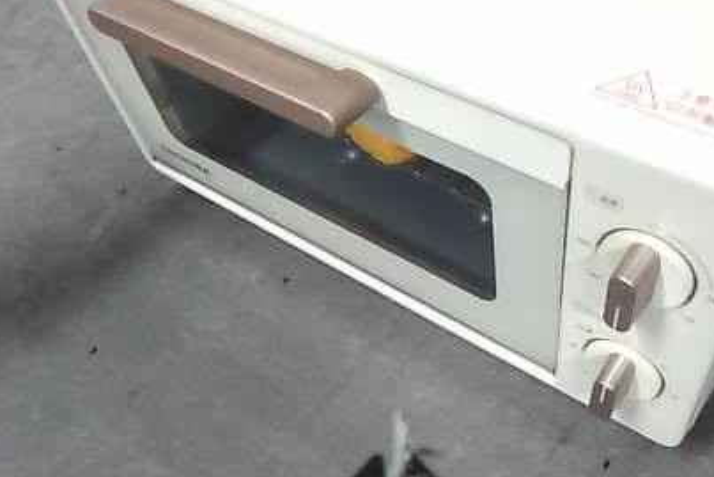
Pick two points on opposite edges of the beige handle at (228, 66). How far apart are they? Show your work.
Physical size ≈ 2.4 cm
Endpoints: (220, 86), (244, 32)
Size in pixels = sqrt((244 - 220)^2 + (86 - 32)^2) = 59 px
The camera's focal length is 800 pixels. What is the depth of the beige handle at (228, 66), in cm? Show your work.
Distance from the camera = focal length * physical size / size in pixels = 800 * 2.4 / 59 = 32.5 cm
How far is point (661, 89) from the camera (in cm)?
25.5
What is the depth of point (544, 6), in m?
0.28
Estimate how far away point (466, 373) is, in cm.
43.9
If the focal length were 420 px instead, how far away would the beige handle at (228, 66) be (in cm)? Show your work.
Distance from the camera = focal length * physical size / size in pixels = 420 * 2.4 / 59 = 17.1 cm
